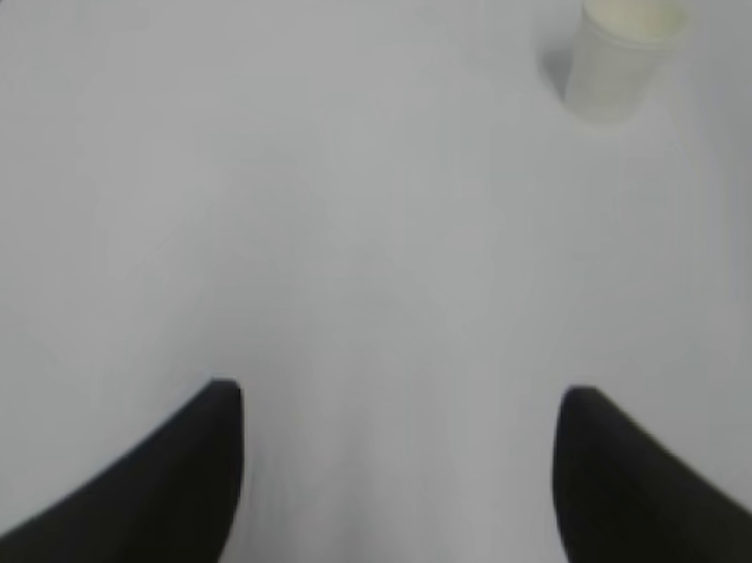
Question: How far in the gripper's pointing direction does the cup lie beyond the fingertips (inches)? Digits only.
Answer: 16.3

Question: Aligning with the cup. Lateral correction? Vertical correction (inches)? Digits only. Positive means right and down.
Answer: 6.5, -1.2

